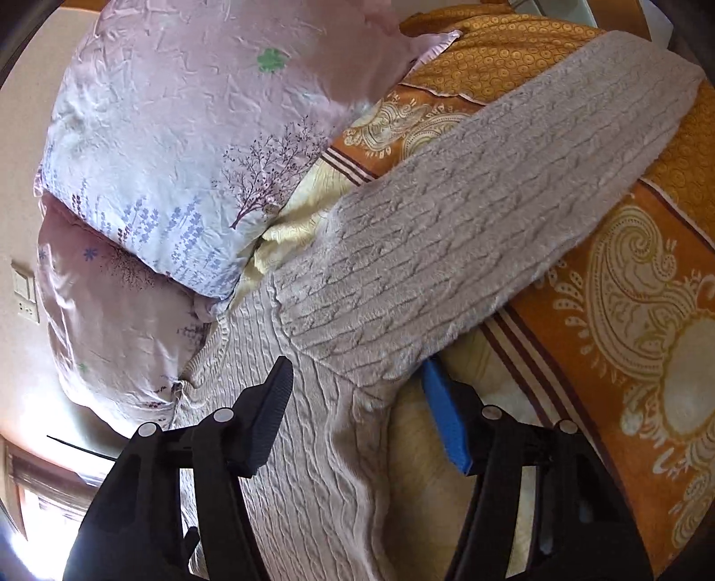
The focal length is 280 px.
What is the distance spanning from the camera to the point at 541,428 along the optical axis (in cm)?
6.6

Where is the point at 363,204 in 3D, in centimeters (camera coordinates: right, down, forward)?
(0.5, -5.5, 17.1)

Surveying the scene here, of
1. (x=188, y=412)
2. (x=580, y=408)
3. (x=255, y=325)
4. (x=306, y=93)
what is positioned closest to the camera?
(x=580, y=408)

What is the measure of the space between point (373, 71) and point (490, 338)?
25.5cm

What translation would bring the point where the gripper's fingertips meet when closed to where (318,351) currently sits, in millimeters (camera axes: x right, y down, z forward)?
(-24, 1, 34)

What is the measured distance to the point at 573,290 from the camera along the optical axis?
83 millimetres

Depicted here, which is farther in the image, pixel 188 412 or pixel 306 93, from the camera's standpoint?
pixel 188 412

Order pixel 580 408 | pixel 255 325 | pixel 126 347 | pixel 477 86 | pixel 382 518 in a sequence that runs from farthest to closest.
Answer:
pixel 126 347, pixel 255 325, pixel 477 86, pixel 382 518, pixel 580 408

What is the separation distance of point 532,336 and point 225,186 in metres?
0.27

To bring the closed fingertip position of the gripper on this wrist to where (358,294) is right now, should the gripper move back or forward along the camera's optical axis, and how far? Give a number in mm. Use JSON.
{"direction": "forward", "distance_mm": 25}

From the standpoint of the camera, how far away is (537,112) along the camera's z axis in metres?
0.11

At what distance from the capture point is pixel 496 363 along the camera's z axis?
0.10 m

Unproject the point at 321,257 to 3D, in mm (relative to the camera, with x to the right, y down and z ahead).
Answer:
(-24, -22, 188)

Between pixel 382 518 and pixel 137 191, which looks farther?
pixel 137 191

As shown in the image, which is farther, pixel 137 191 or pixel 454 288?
pixel 137 191

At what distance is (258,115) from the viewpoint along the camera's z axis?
0.618 ft

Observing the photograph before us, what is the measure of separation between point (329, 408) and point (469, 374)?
0.08 meters

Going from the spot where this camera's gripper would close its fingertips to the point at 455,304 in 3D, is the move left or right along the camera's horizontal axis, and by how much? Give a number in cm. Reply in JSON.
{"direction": "right", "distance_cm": 4.1}

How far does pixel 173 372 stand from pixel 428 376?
43.4 cm

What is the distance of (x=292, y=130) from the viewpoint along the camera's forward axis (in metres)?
0.21

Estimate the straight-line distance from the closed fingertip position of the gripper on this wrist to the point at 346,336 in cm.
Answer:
2.5

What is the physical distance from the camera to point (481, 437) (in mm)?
67

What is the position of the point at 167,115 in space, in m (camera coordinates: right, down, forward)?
(-0.162, -0.149, 0.159)

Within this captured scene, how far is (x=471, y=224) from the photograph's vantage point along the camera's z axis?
12.0 centimetres

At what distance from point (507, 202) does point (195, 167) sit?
0.811 ft

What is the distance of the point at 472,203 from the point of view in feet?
0.41

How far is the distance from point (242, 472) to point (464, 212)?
13.9 cm
